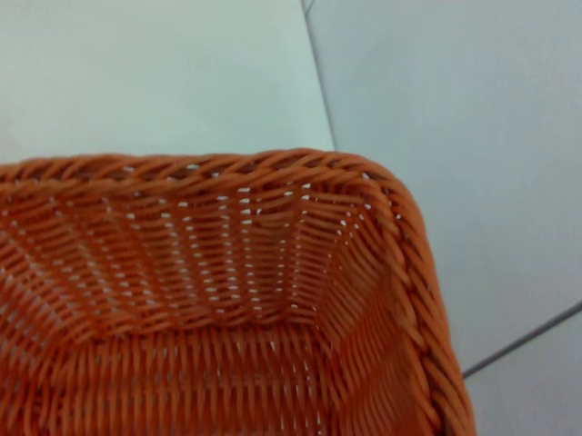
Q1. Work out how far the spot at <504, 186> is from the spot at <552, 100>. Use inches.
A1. 2 inches

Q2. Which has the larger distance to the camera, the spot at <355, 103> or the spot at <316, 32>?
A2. the spot at <316, 32>

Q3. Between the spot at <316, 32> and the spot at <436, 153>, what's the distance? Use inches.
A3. 9 inches

